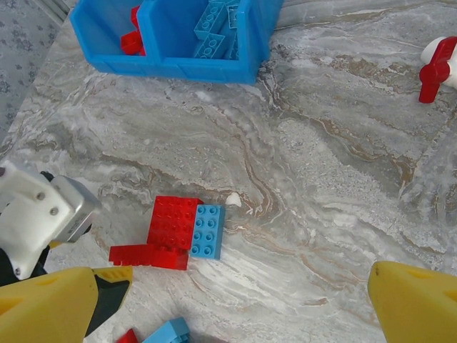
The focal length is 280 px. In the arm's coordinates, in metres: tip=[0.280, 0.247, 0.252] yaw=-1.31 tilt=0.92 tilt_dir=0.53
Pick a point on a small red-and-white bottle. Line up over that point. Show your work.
Small red-and-white bottle: pixel (437, 63)
Where the gripper would land: (307, 291)
Error right in the picture ~ 0.166 m
Error up in the picture ~ 0.212 m
Picture right, in the arm's axes = (cos(yaw), sin(yaw)) = (cos(-1.31), sin(-1.31)) = (0.258, -0.966)
Picture up, in the arm's axes = (-sin(yaw), cos(yaw)) = (0.966, 0.258)
Move = error right * picture right + error up * picture up = 0.166 * (0.258, -0.966) + 0.212 * (0.966, 0.258) = (0.248, -0.106) m
Goal = tip + move = (0.280, 0.247) + (0.248, -0.106) = (0.528, 0.141) m
Distance to move = sqrt(0.248**2 + (-0.106)**2) = 0.270 m
Lined up to begin with (within 0.02 m)? 0.270 >= 0.02, so no
